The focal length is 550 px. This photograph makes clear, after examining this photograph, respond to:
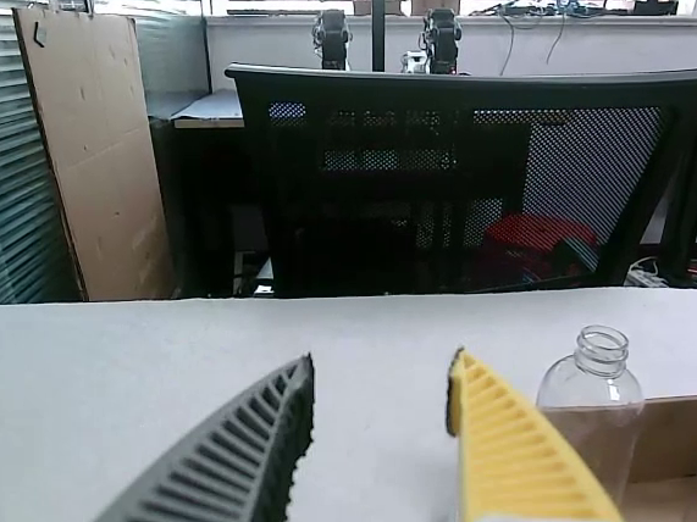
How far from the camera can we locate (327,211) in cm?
62.2

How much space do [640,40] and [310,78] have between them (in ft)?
6.21

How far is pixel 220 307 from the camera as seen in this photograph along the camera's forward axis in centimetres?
47.3

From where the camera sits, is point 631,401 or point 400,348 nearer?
point 631,401

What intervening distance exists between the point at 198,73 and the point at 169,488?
1882 mm

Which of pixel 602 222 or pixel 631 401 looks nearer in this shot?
pixel 631 401

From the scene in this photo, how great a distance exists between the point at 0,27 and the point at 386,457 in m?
0.94

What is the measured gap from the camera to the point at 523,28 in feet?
6.26

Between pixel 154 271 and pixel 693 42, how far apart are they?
1981 mm

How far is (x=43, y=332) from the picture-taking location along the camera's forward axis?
440 mm

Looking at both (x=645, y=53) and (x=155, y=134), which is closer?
(x=155, y=134)

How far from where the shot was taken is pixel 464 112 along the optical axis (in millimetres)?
503

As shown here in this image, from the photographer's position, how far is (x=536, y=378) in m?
0.38

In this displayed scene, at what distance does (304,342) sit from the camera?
0.42 meters

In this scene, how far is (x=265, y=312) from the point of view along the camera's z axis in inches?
18.25

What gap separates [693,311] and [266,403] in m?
0.46

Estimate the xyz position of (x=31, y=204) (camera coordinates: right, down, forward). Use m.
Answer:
(-0.579, -0.104, 1.016)

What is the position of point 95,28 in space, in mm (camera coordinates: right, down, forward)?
(-495, -456, 1083)

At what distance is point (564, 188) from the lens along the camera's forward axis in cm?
58.3

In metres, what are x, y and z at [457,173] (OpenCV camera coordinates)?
(0.113, -0.091, 0.567)

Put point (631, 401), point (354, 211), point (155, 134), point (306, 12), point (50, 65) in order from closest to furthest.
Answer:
point (631, 401) < point (354, 211) < point (50, 65) < point (155, 134) < point (306, 12)

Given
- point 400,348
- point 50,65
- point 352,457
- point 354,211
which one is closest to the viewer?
point 352,457

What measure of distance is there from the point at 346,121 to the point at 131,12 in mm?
1018
